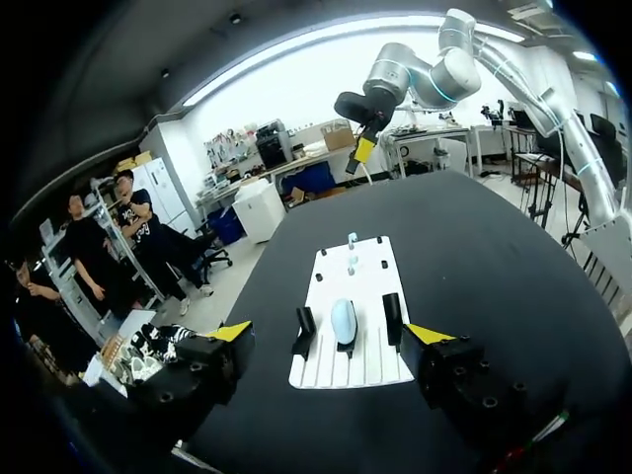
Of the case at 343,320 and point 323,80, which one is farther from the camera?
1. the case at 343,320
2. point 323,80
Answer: 2
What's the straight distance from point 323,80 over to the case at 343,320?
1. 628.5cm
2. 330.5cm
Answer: 2
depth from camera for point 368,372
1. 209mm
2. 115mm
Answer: 1
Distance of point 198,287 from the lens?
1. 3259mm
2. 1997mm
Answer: 2
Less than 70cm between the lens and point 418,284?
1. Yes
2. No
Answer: 1
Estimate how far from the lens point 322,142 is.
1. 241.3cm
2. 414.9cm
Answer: 1
